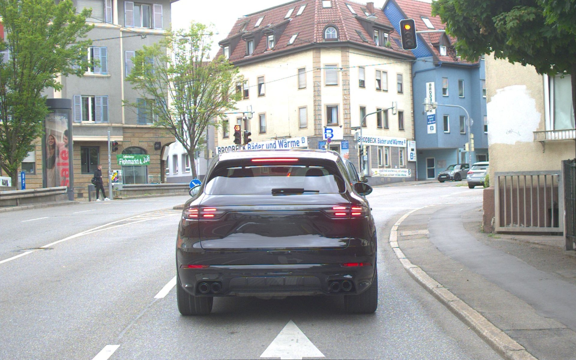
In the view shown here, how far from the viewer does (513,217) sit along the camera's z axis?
19.0 meters

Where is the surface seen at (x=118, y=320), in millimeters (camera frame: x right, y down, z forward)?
(-1648, 1412, 10142)

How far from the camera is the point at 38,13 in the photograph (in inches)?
1611

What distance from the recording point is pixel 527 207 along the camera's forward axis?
61.9ft

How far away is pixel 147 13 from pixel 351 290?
6824cm

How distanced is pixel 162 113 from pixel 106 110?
4.86 meters

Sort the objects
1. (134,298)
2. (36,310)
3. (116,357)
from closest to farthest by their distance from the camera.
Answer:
(116,357), (36,310), (134,298)

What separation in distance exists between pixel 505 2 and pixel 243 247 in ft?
19.0

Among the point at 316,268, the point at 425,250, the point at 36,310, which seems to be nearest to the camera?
the point at 316,268

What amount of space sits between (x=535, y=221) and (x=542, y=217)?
0.17 meters

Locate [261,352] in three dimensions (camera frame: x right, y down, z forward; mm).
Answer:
(-205, 1431, 8420)

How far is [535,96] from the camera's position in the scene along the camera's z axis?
18938mm

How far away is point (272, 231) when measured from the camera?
30.2 ft

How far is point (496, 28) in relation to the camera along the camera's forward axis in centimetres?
1374

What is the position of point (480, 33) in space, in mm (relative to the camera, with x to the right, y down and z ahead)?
(2734, -1997, 14462)

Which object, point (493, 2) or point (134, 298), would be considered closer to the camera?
point (134, 298)

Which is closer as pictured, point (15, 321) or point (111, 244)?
point (15, 321)

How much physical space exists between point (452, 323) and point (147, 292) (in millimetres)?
4243

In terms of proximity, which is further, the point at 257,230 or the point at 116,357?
the point at 257,230

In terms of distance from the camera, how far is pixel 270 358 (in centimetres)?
812

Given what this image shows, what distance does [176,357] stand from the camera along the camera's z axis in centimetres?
828

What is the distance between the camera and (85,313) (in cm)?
1071

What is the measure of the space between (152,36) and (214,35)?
8821 millimetres
